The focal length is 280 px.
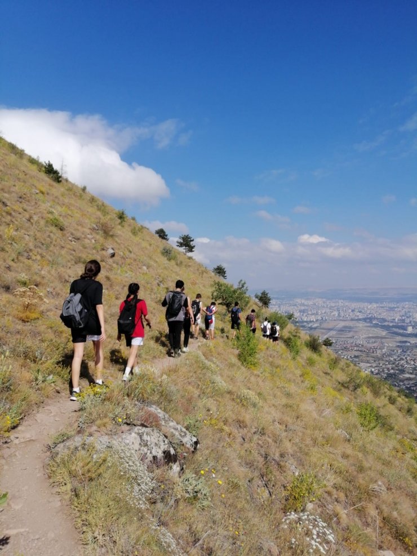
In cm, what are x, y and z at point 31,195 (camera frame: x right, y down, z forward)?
(-977, -455, 1536)

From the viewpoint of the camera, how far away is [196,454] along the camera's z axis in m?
4.78

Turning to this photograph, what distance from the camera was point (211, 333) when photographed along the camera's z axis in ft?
43.4

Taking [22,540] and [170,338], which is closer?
[22,540]

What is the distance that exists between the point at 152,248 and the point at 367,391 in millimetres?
20518

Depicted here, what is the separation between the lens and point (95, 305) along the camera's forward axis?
5070mm

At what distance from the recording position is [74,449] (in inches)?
137

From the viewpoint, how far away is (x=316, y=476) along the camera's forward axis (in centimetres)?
623

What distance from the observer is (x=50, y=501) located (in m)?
2.94

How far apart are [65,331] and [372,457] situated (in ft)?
31.9

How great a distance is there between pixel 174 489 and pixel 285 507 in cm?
267

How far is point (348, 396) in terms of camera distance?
17891 millimetres

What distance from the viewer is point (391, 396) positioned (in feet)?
71.1

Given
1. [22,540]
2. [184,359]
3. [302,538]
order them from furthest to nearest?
[184,359] > [302,538] > [22,540]

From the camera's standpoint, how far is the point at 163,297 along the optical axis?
1591cm

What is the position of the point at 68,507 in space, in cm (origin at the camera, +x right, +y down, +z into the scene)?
(-147, 241, 291)

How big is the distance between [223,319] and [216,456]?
14.0 meters

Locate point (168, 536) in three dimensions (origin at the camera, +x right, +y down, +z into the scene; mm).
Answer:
(-441, 2869, 3082)

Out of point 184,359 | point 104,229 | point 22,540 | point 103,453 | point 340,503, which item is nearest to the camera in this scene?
point 22,540

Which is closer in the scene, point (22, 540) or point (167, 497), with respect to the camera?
point (22, 540)

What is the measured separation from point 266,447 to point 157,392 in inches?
121

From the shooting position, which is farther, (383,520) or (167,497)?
(383,520)

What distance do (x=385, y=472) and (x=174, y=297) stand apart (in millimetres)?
7692
